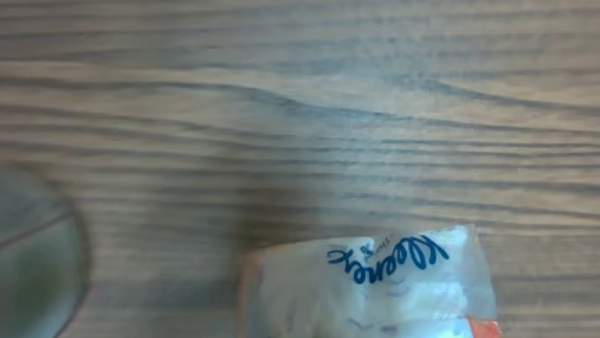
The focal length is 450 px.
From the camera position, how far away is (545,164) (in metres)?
0.163

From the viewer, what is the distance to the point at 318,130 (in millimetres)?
162

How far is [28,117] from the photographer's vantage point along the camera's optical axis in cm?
16.0

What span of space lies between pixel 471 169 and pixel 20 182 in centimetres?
14.9

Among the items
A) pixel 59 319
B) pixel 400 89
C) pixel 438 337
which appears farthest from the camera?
pixel 400 89

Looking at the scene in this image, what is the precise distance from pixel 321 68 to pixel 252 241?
2.60 inches

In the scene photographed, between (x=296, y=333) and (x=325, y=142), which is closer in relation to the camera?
(x=296, y=333)

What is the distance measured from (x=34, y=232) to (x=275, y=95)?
0.084 metres

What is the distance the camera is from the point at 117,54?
16.3 cm

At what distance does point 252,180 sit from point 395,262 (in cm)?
9.0

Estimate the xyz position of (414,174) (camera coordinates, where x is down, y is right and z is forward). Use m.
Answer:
(0.002, 0.042, 0.162)

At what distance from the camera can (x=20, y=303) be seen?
0.116 meters

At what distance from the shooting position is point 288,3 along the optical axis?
165 mm

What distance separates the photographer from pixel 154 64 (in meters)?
0.163

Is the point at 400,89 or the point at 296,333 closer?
the point at 296,333

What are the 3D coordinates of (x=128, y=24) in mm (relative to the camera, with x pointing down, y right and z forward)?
(-50, -59, 164)

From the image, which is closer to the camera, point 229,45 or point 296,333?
point 296,333

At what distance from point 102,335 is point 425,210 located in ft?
0.392

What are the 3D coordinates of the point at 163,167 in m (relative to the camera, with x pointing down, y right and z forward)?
(0.000, -0.046, 0.160)

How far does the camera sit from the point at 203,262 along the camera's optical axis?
0.158 metres

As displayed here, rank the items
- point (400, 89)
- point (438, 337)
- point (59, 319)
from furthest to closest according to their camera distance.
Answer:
point (400, 89)
point (59, 319)
point (438, 337)

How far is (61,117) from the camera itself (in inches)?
6.32
